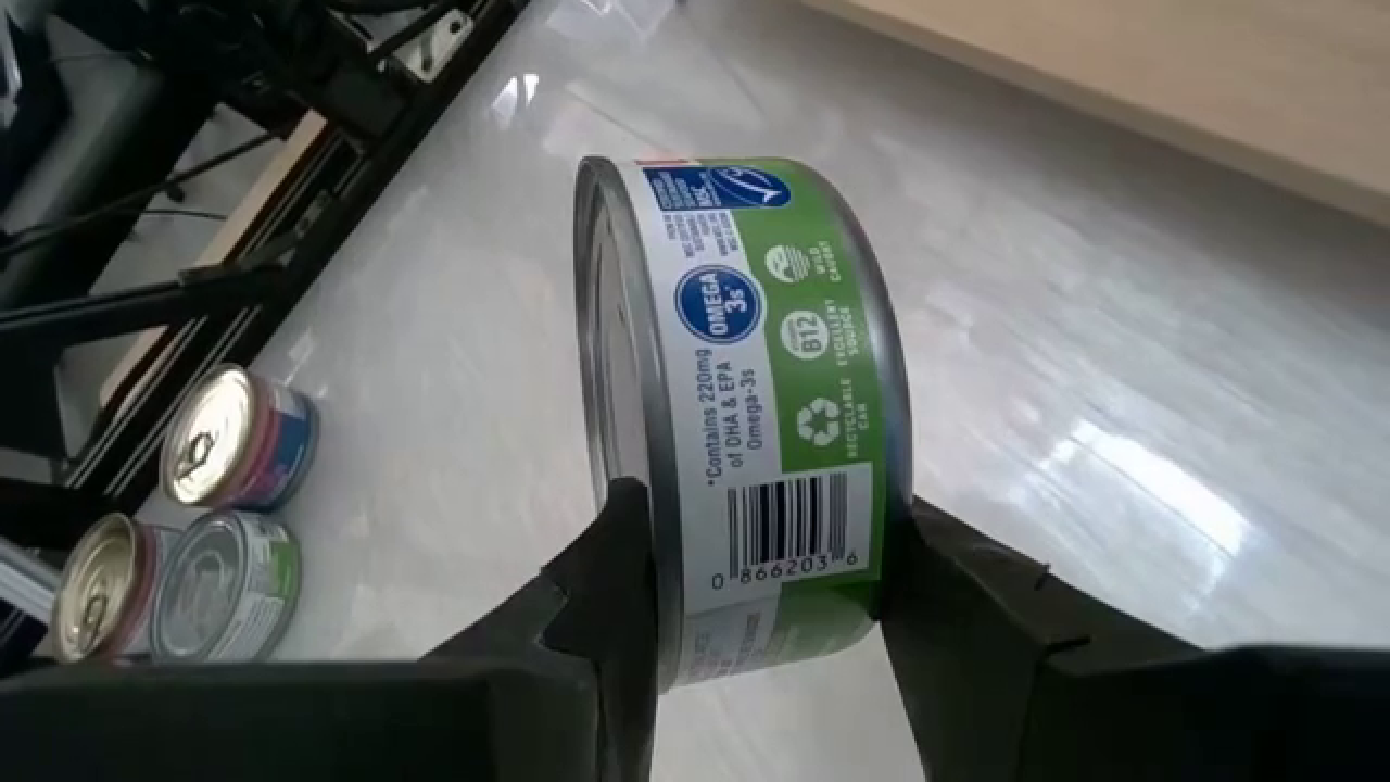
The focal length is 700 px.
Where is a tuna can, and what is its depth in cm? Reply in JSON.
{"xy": [741, 348], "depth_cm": 8.6}
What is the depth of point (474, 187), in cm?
44.7
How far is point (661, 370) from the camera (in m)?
0.084
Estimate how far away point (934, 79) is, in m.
0.306
